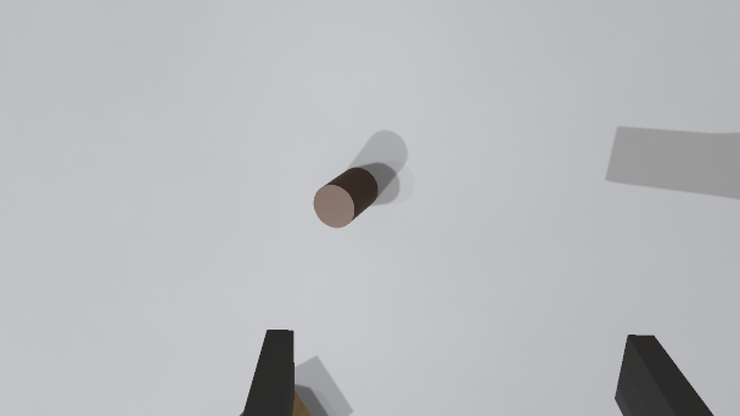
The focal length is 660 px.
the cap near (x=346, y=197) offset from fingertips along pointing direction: 9.9 centimeters
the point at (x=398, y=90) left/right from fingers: Left by 0.4 centimeters
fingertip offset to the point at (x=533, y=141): Right by 4.0 centimeters; up by 0.6 centimeters; forward by 9.9 centimeters
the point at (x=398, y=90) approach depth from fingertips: 12.0 centimeters
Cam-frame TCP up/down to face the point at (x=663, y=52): Up
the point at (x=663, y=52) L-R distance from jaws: Right by 7.2 centimeters
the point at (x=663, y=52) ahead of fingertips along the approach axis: 8.8 centimeters
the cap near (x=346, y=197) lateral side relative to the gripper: Left
